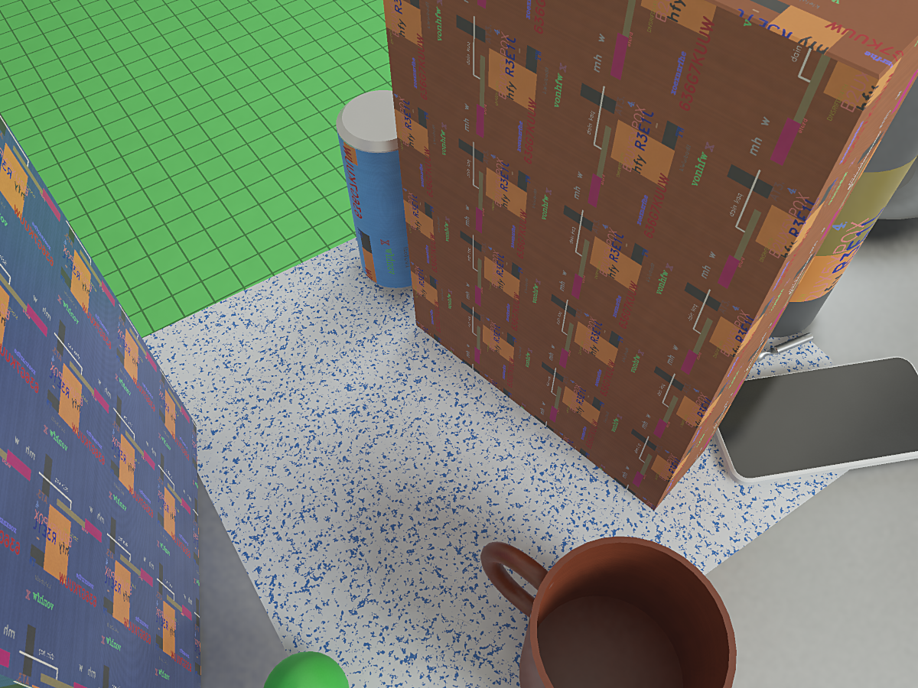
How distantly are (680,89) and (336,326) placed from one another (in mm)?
328

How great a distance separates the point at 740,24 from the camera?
22.0 cm

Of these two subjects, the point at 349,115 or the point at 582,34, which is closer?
the point at 582,34

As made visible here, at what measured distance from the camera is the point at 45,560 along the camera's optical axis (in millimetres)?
258

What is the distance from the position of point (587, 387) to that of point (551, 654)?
0.141 meters

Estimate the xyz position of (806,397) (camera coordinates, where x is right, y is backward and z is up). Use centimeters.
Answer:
(21.8, -48.4, -3.4)

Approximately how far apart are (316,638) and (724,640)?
21.0cm

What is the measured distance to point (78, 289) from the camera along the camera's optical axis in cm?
32.9

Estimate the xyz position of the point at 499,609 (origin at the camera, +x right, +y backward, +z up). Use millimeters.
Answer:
(22, -422, -145)

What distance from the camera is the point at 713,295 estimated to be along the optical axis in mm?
299

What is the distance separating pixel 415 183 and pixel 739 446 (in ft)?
0.817

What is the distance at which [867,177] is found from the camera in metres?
0.398

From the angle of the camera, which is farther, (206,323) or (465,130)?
(206,323)

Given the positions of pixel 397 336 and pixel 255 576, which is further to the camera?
pixel 397 336

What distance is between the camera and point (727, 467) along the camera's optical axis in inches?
18.24

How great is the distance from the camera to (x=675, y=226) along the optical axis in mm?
290

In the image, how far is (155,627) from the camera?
350 millimetres
